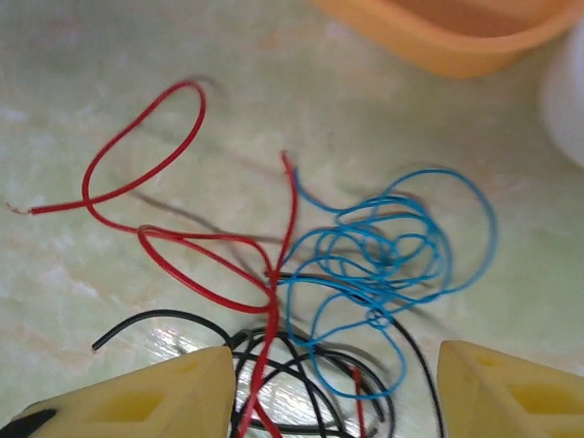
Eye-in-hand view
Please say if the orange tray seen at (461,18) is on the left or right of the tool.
right
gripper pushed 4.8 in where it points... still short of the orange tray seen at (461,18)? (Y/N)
Y
